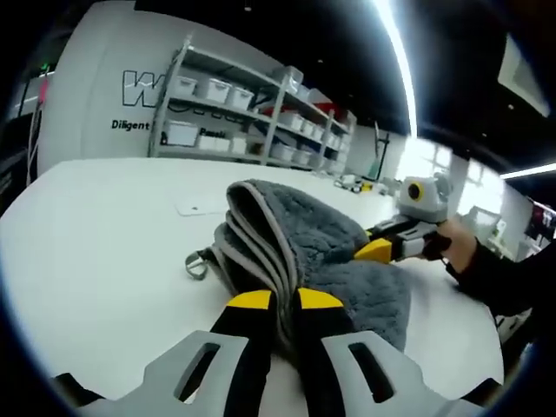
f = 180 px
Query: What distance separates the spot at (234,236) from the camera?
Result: 138 mm
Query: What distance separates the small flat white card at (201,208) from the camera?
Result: 322 mm
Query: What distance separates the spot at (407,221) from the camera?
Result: 246 mm
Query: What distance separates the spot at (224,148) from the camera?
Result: 2348 mm
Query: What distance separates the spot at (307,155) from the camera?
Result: 3635 mm
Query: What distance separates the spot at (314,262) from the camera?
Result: 147 mm
